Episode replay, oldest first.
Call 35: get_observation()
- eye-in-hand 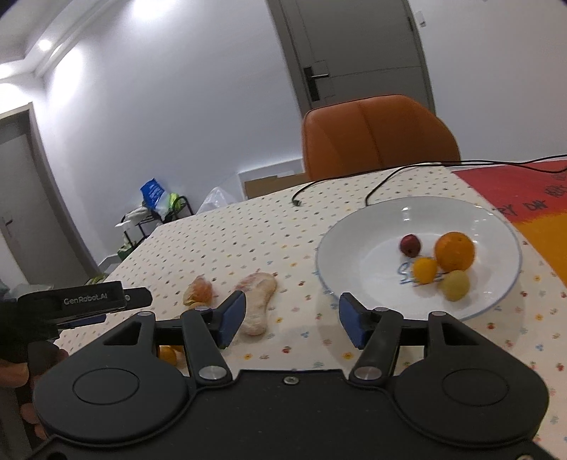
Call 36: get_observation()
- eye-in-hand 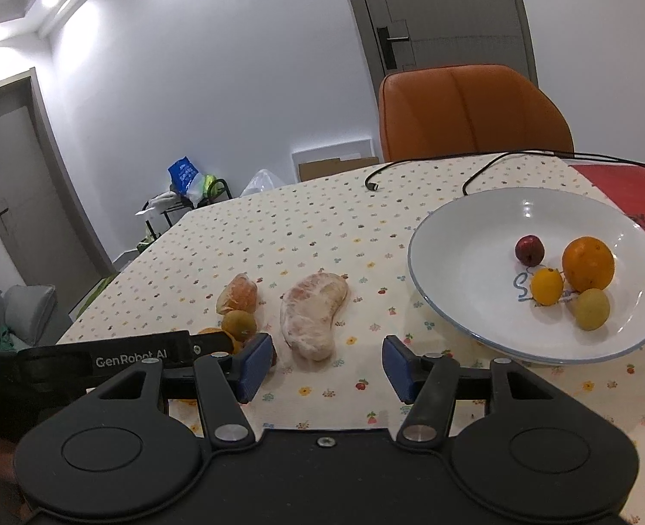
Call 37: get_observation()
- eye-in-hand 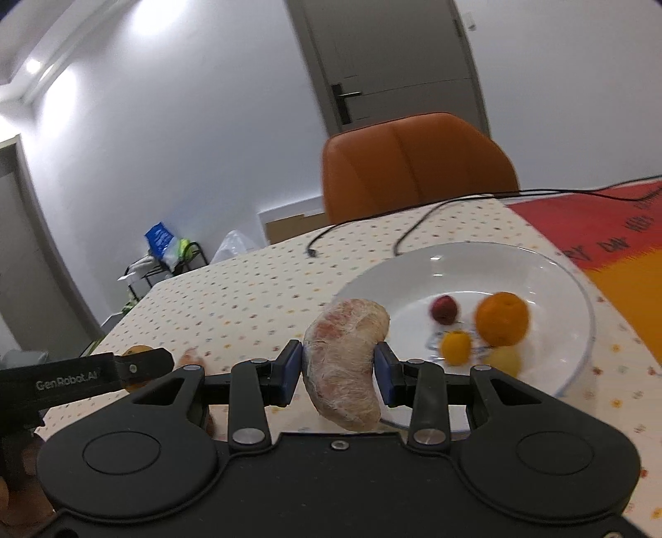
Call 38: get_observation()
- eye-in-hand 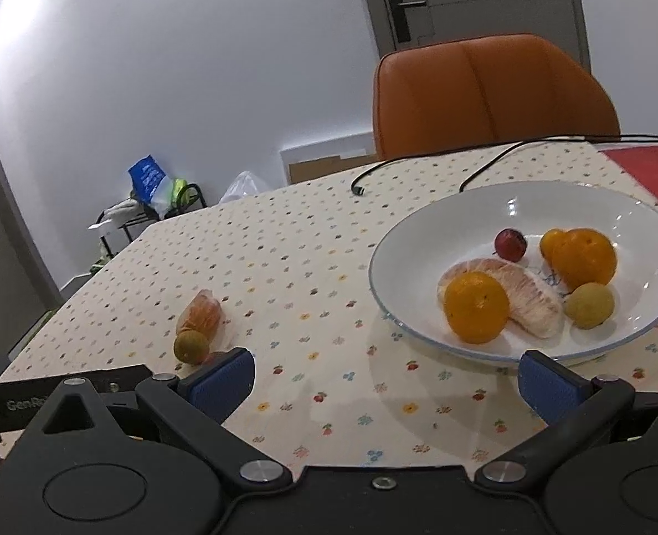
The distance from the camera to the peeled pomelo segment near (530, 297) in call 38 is 22 cm.
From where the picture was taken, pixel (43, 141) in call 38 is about 201 cm away.
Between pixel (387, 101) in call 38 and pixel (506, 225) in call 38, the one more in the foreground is pixel (506, 225) in call 38.
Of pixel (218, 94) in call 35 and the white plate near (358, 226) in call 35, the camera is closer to the white plate near (358, 226) in call 35.
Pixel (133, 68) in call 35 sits 142 cm from the camera.
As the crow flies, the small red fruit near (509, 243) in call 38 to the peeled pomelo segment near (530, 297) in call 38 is 6 cm.
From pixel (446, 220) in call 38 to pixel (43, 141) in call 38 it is 262 cm.
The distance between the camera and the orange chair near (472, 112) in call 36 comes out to 58 cm.
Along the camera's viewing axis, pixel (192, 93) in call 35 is 152 cm out.
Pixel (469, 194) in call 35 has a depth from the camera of 34 cm.
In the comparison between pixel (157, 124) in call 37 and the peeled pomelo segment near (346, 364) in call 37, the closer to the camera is the peeled pomelo segment near (346, 364) in call 37.
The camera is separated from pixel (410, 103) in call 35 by 64 cm.
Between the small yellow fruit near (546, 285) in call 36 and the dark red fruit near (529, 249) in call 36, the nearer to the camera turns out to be the small yellow fruit.
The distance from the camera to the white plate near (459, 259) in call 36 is 24 cm.
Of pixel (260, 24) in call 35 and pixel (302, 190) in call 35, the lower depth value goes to pixel (302, 190) in call 35.
